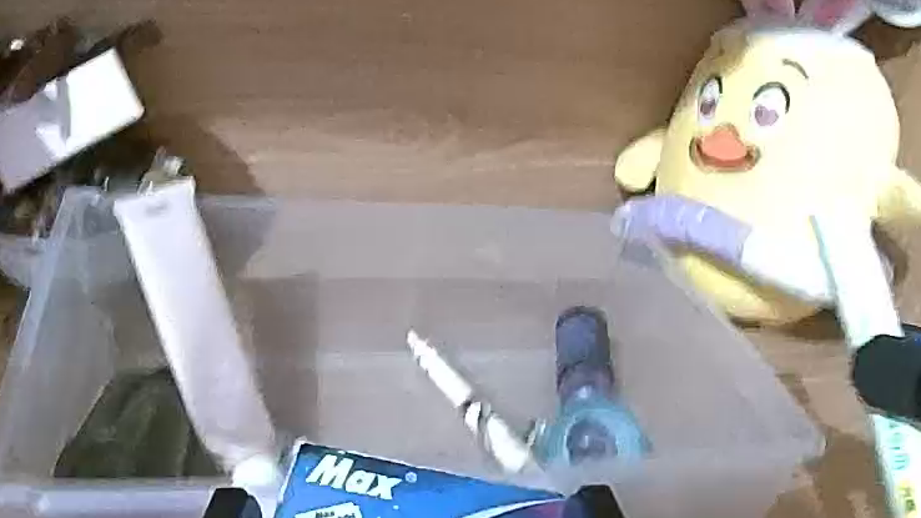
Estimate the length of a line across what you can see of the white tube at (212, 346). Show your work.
True span ≈ 3.1 cm
Edges: (167, 362), (245, 335)
Span in the image = √((245 - 167)² + (362 - 335)²) = 83 px
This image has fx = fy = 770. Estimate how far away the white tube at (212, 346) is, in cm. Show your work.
Distance from the camera = focal length · true span / span in the image = 770 · 3.1 / 83 = 28.8 cm
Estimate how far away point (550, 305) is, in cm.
37.5
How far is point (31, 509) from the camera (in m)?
0.166
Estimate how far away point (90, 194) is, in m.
0.290
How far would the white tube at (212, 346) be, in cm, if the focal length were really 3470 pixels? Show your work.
Distance from the camera = focal length · true span / span in the image = 3470 · 3.1 / 83 = 129.6 cm
